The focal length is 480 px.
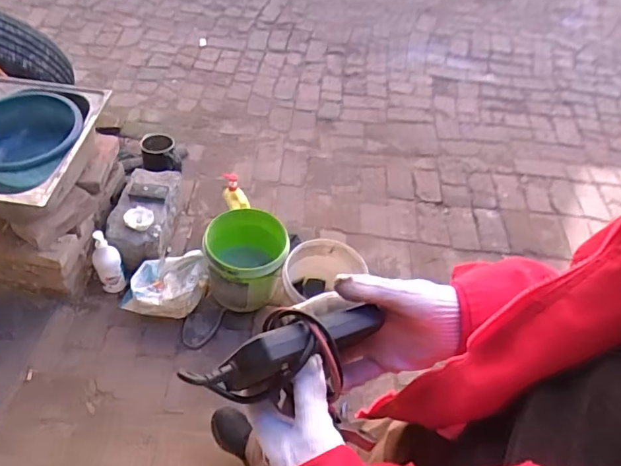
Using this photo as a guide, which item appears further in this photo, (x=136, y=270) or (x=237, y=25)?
(x=237, y=25)

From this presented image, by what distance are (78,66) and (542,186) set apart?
2.147 m

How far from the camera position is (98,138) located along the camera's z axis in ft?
4.709

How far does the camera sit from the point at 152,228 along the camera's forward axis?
147.3 cm

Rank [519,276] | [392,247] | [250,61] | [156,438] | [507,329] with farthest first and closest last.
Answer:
[250,61], [392,247], [156,438], [519,276], [507,329]

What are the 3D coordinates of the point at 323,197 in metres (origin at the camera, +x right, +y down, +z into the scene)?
(0.049, -0.144, 1.990)

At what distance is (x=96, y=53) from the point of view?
1.990 meters

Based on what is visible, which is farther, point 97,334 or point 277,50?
point 277,50

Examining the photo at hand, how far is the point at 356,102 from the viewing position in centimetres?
256.3

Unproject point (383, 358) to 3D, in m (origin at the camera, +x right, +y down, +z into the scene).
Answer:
(0.070, 0.122, 0.481)

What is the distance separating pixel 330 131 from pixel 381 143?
252mm

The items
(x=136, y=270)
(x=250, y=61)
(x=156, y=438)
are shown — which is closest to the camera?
(x=156, y=438)

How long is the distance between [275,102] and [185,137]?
0.565 m

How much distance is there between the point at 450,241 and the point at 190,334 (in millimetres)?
1100

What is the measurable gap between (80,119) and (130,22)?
44.78 inches

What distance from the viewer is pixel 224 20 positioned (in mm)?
2420

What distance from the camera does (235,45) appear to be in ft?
7.838

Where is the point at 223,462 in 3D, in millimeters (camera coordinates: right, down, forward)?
(-234, 612, 1271)

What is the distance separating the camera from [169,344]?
1.434m

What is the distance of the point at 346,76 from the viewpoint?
2748mm

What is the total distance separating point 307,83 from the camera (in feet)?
8.295

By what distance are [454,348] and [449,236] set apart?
160.2 centimetres

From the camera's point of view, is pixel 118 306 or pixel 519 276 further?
pixel 118 306
